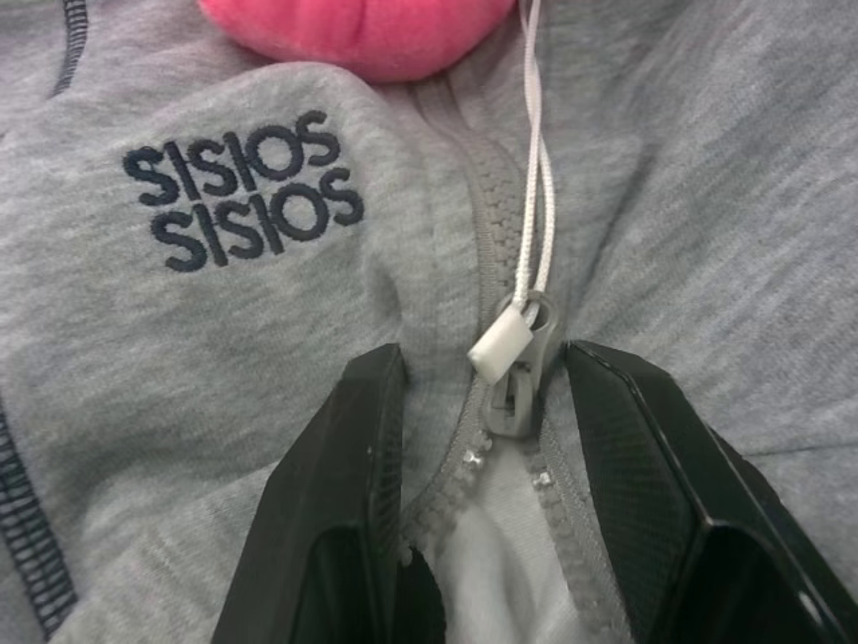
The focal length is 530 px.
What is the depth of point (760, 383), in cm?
9.2
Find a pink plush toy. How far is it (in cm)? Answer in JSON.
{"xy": [389, 40], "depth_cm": 9.9}
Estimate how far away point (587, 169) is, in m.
0.111
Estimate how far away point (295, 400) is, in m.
0.101
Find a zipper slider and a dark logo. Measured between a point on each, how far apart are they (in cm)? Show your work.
Zipper slider: at (507, 412), depth: about 10.2 cm
Dark logo: at (236, 228), depth: about 10.3 cm
Gap across the image: about 6.4 cm
Depth gap = 10.3 - 10.2 = 0.1 cm
Straight-line distance = sqrt(gap across the image^2 + depth gap^2) = sqrt(6.4^2 + 0.1^2) = 6.4 cm
